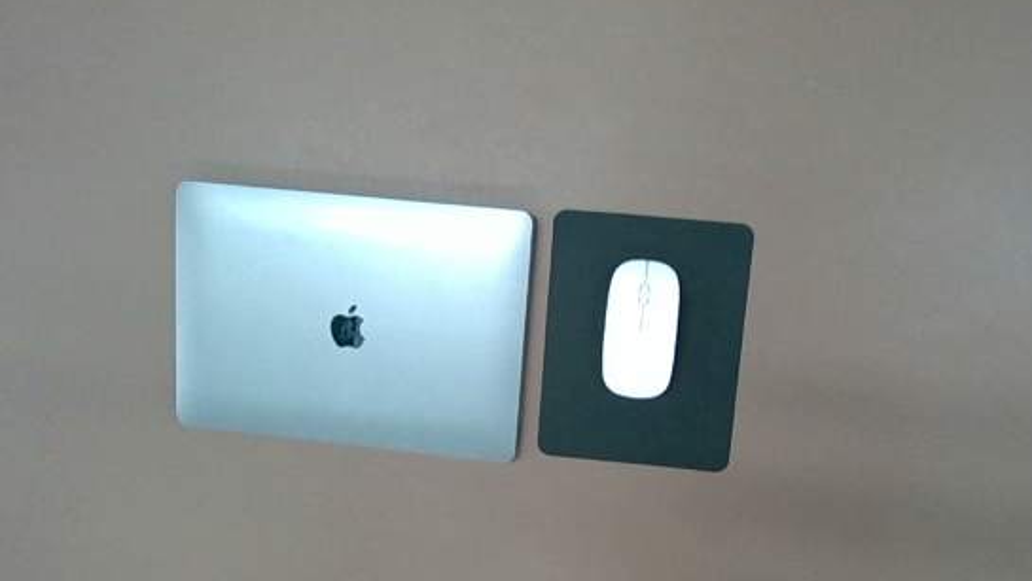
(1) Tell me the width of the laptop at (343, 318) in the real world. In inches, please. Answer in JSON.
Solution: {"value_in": 8}
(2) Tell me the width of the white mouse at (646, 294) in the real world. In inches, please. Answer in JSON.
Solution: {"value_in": 2}
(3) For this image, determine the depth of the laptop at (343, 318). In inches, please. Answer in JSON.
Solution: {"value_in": 24}
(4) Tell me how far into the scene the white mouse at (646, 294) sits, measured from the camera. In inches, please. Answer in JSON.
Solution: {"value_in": 23}
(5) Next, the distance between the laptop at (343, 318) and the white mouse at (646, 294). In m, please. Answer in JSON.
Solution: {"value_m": 0.26}
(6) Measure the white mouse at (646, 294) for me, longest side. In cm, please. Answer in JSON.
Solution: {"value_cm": 11}
